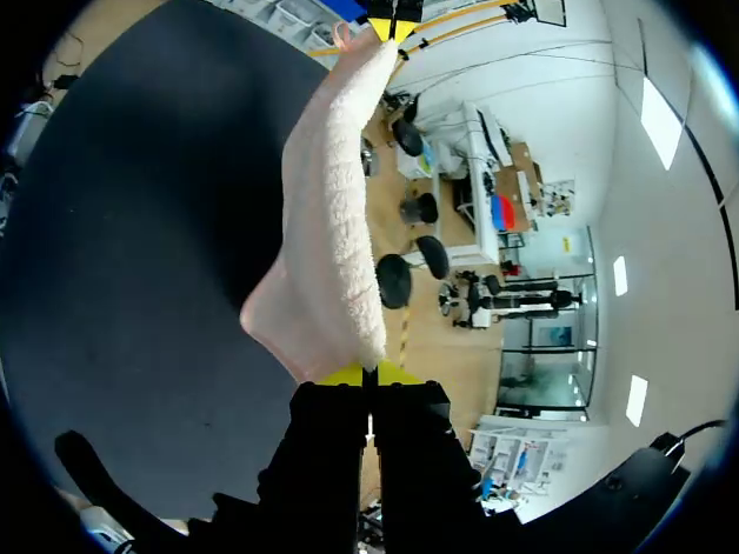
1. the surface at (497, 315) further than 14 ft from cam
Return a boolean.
False
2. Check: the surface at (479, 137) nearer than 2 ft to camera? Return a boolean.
False
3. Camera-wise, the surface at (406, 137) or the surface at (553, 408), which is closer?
The surface at (406, 137) is in front.
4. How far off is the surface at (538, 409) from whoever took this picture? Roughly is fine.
I'd say 9 ft.
